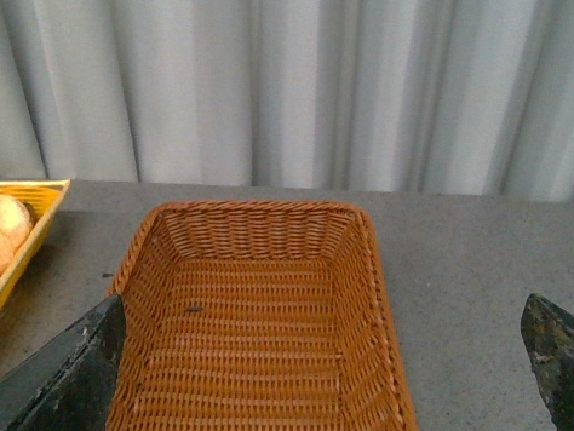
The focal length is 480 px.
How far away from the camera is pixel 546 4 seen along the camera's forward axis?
0.585 meters

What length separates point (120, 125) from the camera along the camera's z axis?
0.669 meters

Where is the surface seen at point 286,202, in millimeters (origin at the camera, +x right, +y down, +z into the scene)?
(-1, -15, 539)

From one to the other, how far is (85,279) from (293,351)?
25.5 cm

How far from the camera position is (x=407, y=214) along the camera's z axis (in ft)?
2.179

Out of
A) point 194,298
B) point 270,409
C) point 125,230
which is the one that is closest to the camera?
point 270,409

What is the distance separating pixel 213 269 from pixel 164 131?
0.255 m

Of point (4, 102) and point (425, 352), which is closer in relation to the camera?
point (425, 352)

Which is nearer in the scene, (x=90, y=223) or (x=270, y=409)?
(x=270, y=409)

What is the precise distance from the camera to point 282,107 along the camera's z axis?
2.184ft

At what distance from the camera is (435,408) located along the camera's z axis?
15.93 inches

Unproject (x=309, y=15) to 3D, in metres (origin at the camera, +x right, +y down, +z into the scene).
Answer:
(0.028, -0.249, 0.589)

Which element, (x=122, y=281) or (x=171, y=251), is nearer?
(x=122, y=281)

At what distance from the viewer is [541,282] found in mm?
544

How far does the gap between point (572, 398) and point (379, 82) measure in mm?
605

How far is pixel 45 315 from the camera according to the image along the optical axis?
19.16 inches

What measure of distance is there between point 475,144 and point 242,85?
0.333 m

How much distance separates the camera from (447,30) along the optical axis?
2.071 feet

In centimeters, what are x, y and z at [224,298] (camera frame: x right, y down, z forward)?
(-6.4, 8.4, 49.4)

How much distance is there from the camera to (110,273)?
54.4cm

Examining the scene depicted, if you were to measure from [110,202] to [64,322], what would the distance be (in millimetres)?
233

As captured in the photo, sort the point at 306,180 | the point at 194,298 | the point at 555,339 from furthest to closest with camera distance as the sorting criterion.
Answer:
1. the point at 306,180
2. the point at 194,298
3. the point at 555,339

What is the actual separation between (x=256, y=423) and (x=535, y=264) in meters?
0.385
